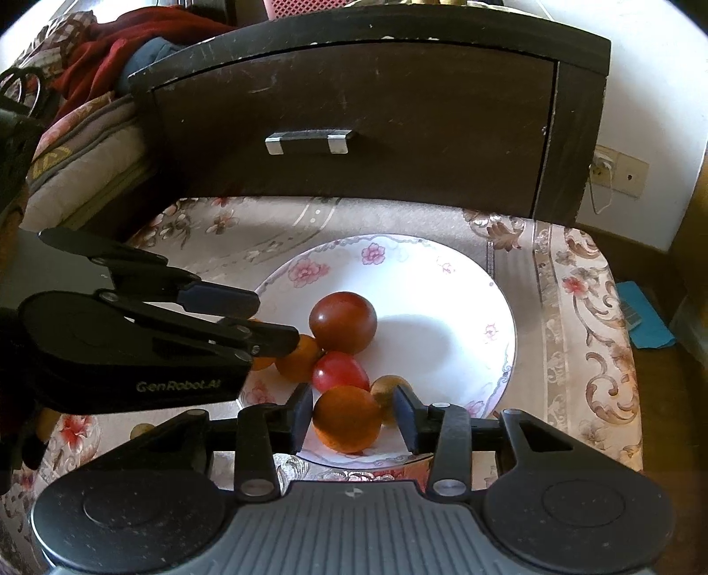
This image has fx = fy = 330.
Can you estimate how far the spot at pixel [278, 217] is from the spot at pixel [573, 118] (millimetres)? Looks like 320 millimetres.
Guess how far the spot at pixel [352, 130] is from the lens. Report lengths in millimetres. That's 284 millimetres.
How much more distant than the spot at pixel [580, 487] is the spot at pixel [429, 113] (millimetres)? Roughly 201 millimetres.
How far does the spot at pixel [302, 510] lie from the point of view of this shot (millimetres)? About 51 millimetres.
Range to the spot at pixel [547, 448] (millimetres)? About 69 millimetres.
